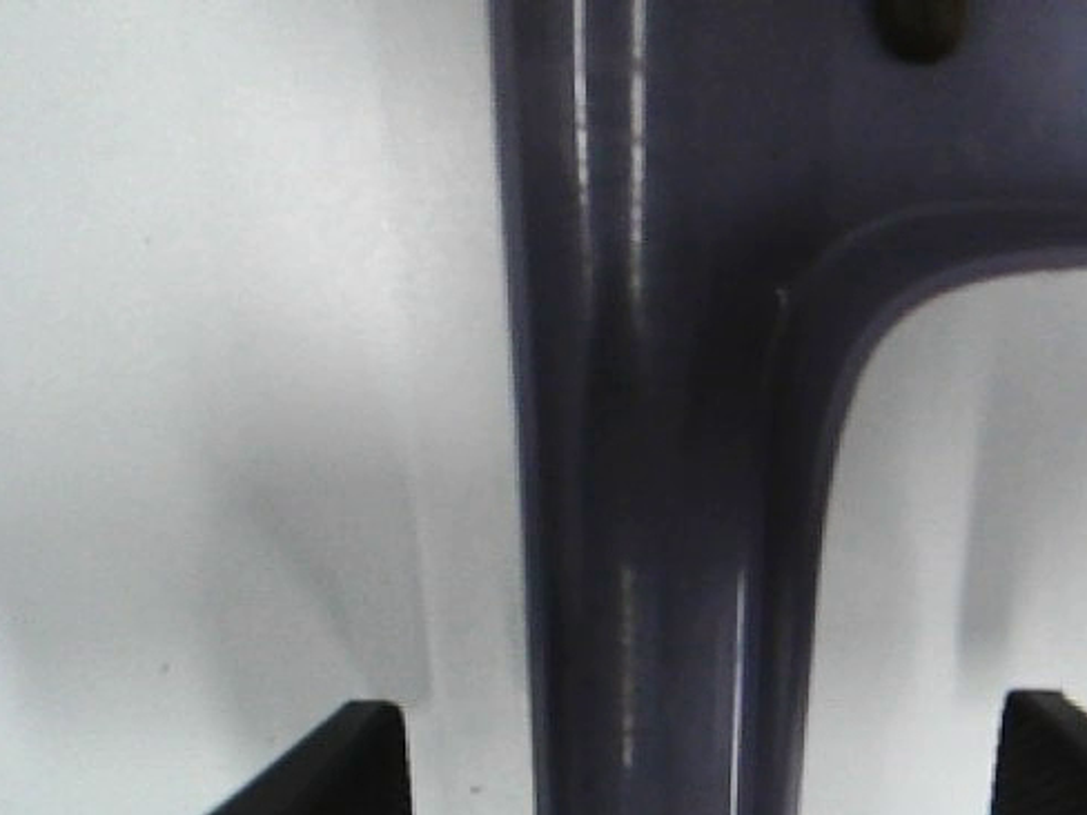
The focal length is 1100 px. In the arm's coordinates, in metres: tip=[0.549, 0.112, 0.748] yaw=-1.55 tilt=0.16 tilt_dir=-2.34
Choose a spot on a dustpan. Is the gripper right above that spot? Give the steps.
Dustpan: pixel (655, 560)
Spot straight below the gripper: (677, 667)
Offset right in the picture: about -0.003 m
Offset up in the picture: about 0.015 m
Picture right, in the arm's axes = (cos(yaw), sin(yaw)) = (cos(-1.55), sin(-1.55)) = (0.021, -1.000)
Picture up, in the arm's axes = (-sin(yaw), cos(yaw)) = (1.000, 0.021)
Move = offset right * picture right + offset up * picture up = -0.003 * (0.021, -1.000) + 0.015 * (1.000, 0.021) = (0.015, 0.003) m
Target = tip + move = (0.549, 0.112) + (0.015, 0.003) = (0.564, 0.115) m
Length of the move = sqrt(0.015^2 + 0.003^2) = 0.015 m
Lined up (within 0.02 m)? 0.015 < 0.02, so yes
